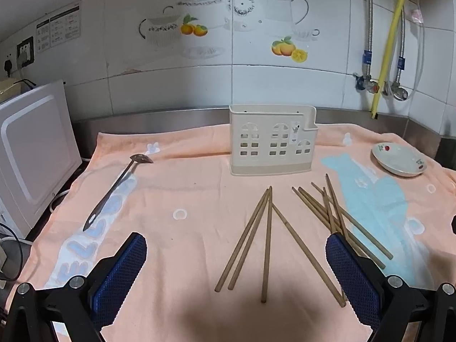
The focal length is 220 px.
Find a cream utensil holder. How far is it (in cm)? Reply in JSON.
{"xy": [272, 144], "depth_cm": 45.5}
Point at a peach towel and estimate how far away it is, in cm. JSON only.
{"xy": [170, 299], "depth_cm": 23.6}
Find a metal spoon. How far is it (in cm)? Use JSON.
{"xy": [102, 204], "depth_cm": 37.2}
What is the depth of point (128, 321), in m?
0.199
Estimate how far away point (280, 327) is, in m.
0.209
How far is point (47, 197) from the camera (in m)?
0.351
